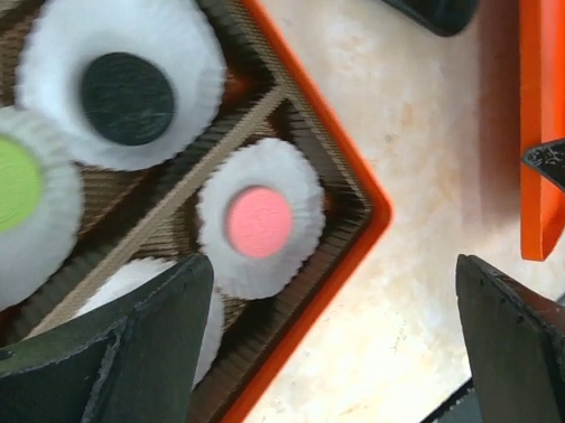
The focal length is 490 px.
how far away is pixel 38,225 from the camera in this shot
24 centimeters.
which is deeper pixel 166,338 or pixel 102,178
Pixel 102,178.
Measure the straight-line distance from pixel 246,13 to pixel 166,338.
18 centimeters.
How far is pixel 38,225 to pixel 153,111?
8 centimeters.
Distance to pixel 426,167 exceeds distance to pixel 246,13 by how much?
15 centimeters.
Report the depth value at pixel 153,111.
25 centimeters.
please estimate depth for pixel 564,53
44 centimeters.
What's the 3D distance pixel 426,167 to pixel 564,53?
20 centimeters.
